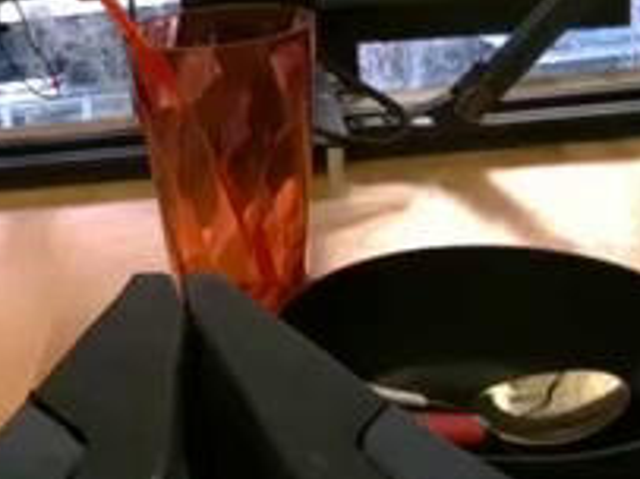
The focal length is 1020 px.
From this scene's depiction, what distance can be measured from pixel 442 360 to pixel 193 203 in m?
0.131

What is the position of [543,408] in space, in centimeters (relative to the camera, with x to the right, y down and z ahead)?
(8.2, 6.4, 43.3)

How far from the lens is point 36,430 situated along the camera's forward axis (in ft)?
0.226

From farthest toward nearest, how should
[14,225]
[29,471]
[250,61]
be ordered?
[14,225] > [250,61] > [29,471]

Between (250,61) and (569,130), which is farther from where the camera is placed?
(569,130)

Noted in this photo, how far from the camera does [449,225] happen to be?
0.652 meters

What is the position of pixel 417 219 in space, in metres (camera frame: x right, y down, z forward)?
(0.056, -0.014, 0.660)

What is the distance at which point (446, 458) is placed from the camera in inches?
2.79

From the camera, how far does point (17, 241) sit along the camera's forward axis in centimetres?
66.8

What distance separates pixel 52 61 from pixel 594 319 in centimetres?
270.1

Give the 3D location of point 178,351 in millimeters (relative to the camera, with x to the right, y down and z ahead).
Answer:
(-12, 9, 85)

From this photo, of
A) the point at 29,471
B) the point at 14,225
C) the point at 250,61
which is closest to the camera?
the point at 29,471

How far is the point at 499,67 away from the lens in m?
0.755

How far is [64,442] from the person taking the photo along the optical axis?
0.219 ft

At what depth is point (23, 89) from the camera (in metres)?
2.981

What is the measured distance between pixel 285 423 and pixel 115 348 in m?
0.018

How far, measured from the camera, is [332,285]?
1.462 feet

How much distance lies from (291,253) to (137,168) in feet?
0.962

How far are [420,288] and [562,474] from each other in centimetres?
13.9

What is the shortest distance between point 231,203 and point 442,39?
598 millimetres

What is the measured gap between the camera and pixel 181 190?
483 millimetres

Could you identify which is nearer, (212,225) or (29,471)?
(29,471)
